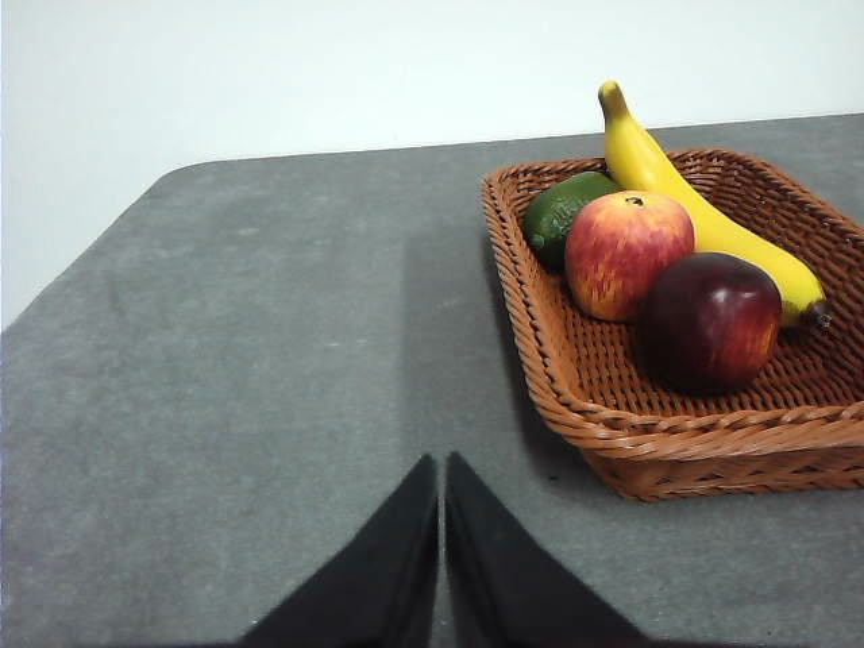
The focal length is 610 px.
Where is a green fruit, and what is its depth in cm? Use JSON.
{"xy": [560, 215], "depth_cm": 38.3}
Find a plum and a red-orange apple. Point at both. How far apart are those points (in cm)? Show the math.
Plum: pixel (709, 320), depth: about 26.8 cm
Red-orange apple: pixel (627, 251), depth: about 31.9 cm
Gap in the image plane: about 4.1 cm
Depth gap = 31.9 - 26.8 = 5.1 cm
Distance = sqrt(gap in the image plane^2 + depth gap^2) = sqrt(4.1^2 + 5.1^2) = 6.5 cm
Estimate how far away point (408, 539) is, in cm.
8.8
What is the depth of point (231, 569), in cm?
24.3
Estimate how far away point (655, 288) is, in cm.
29.9
